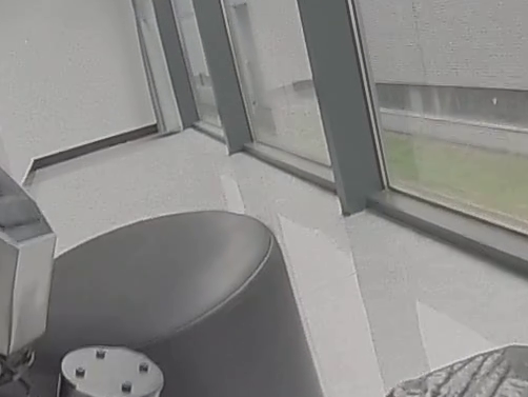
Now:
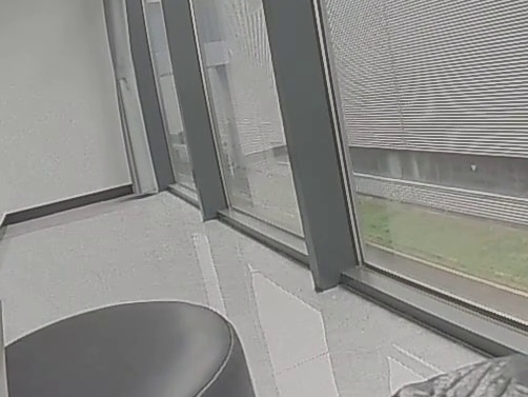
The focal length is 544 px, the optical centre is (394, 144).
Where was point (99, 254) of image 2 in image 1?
[126, 192]
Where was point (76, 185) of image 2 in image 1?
[102, 127]
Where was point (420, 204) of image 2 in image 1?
[442, 139]
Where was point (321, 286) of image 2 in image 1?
[348, 211]
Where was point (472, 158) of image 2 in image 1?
[494, 88]
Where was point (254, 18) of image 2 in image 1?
out of view
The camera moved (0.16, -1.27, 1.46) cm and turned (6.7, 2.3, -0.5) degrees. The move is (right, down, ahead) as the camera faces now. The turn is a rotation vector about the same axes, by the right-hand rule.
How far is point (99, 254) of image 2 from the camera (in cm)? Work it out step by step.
In image 1: (126, 192)
Lens distortion: too large to triangulate
Depth by eye ≈ 242.7 cm
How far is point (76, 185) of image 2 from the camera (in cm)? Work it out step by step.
In image 1: (102, 127)
Lens distortion: too large to triangulate
Depth by eye ≈ 358.8 cm
